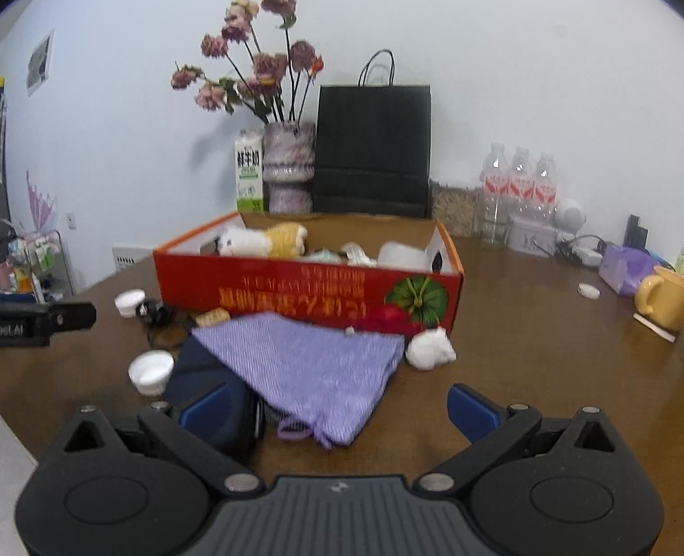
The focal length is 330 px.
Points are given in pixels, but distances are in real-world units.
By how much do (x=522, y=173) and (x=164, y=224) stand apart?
3.703ft

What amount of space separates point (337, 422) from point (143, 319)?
26.6cm

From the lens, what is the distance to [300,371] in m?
0.24

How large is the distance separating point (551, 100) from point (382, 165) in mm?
464

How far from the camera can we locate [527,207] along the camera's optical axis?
662 mm

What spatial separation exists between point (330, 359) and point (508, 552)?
21.1 centimetres

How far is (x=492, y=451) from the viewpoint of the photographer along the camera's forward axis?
62 mm

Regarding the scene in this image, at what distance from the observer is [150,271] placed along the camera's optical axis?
481mm

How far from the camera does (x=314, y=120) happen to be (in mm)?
804

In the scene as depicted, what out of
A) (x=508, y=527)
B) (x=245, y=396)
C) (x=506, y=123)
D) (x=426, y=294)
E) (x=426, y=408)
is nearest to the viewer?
(x=508, y=527)

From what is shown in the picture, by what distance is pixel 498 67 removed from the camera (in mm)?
611

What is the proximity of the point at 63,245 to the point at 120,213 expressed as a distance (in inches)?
25.86

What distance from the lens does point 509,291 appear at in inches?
16.92

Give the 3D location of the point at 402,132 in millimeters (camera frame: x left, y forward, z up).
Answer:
(-127, 644, 307)

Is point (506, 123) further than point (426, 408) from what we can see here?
Yes

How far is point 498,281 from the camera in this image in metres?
0.47

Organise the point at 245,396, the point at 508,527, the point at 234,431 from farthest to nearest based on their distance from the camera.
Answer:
the point at 245,396, the point at 234,431, the point at 508,527

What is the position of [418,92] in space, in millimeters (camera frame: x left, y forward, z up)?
(-157, 600, 387)

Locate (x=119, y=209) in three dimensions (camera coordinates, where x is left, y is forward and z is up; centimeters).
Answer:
(90.4, 111.5, 30.1)

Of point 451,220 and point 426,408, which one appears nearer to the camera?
point 426,408

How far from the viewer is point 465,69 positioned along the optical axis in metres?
0.64

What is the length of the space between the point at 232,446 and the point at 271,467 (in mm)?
30

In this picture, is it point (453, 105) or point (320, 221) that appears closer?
point (320, 221)
